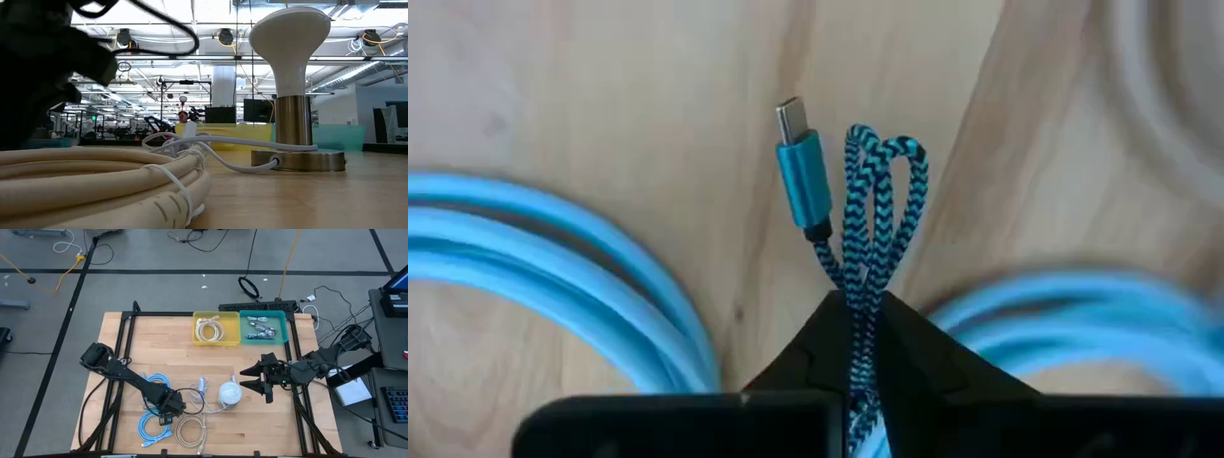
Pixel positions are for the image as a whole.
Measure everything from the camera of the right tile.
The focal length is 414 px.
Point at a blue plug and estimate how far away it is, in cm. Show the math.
Position in the image: (801, 172)
Endpoints: (788, 101), (818, 240)
Apparent size = sqrt((818 - 788)^2 + (240 - 101)^2) = 142 px
Real size: about 3.2 cm
Depth = focal length * real size / apparent size = 414 * 3.2 / 142 = 9.3 cm
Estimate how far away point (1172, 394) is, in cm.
13.7
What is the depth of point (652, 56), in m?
0.090
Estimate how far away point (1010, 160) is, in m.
0.104
